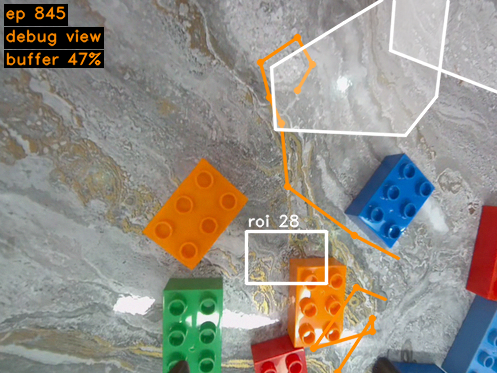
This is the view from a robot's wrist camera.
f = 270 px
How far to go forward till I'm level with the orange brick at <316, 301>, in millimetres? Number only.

62

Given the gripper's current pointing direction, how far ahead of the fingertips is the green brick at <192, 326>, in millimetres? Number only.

45

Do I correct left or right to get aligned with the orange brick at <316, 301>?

right

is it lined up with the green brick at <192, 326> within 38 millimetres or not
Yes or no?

no

